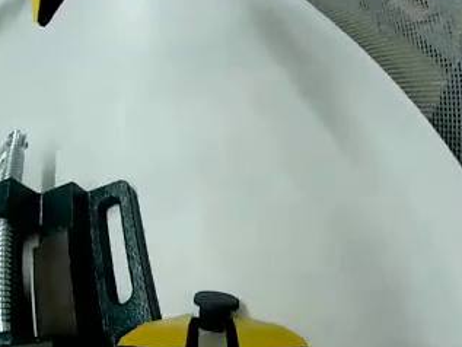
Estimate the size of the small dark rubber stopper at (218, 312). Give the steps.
Actual size: about 1.6 cm
Edges: (198, 312), (235, 312)
Size in the image = 235 - 198 = 37 px
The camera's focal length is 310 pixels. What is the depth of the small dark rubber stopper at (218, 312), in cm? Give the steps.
Distance from the camera = focal length * actual size / size in the image = 310 * 1.6 / 37 = 13.4 cm
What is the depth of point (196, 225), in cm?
15.6
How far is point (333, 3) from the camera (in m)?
0.23
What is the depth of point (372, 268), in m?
0.12
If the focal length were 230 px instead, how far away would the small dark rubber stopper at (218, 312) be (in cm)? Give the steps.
Distance from the camera = focal length * actual size / size in the image = 230 * 1.6 / 37 = 9.9 cm
